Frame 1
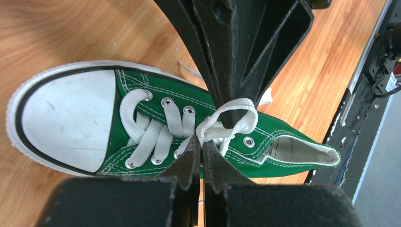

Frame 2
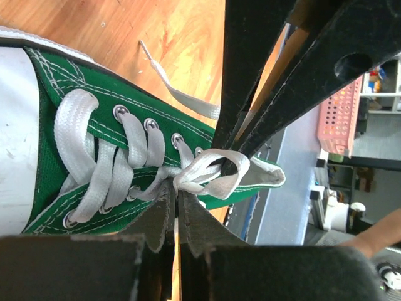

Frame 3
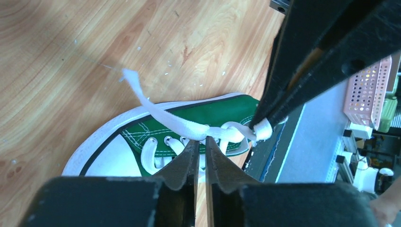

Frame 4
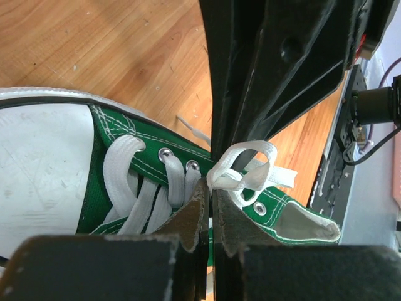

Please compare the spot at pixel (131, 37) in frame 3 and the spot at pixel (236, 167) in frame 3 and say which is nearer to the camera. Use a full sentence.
In the comparison between the spot at pixel (131, 37) in frame 3 and the spot at pixel (236, 167) in frame 3, the closer to the camera is the spot at pixel (236, 167) in frame 3.
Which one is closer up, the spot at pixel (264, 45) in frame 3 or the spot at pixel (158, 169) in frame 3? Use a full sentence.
Looking at the spot at pixel (264, 45) in frame 3 and the spot at pixel (158, 169) in frame 3, the camera sits closer to the spot at pixel (158, 169) in frame 3.
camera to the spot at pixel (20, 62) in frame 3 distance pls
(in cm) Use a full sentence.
The depth of the spot at pixel (20, 62) in frame 3 is 15.0 cm.
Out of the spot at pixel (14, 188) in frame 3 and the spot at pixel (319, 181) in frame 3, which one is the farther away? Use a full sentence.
Of the two, the spot at pixel (14, 188) in frame 3 and the spot at pixel (319, 181) in frame 3, the farther is the spot at pixel (319, 181) in frame 3.
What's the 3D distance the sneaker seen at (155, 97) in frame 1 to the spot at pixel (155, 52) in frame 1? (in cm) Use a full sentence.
As the crow flies, the sneaker seen at (155, 97) in frame 1 to the spot at pixel (155, 52) in frame 1 is 6.1 cm.
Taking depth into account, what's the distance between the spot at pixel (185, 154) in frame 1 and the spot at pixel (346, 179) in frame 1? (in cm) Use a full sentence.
The vector from the spot at pixel (185, 154) in frame 1 to the spot at pixel (346, 179) in frame 1 has a length of 35.0 cm.
